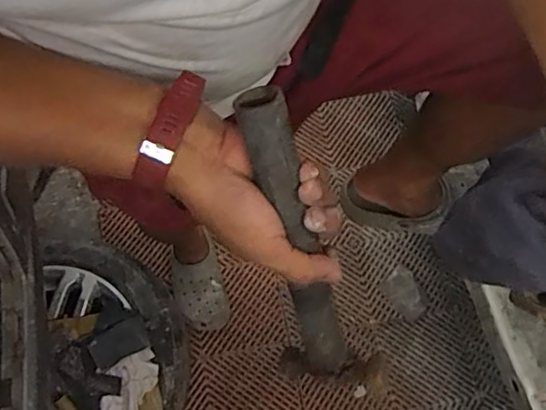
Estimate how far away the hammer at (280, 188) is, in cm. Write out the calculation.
Edges: (255, 87), (369, 390)
Actual size across the view ≈ 24.0 cm
Size in the image = √((369 − 255)² + (390 − 87)²) = 324 px
Focal length ≈ 570 px
Distance = focal length × actual size / size in the image = 570 × 24.0 / 324 = 42.2 cm
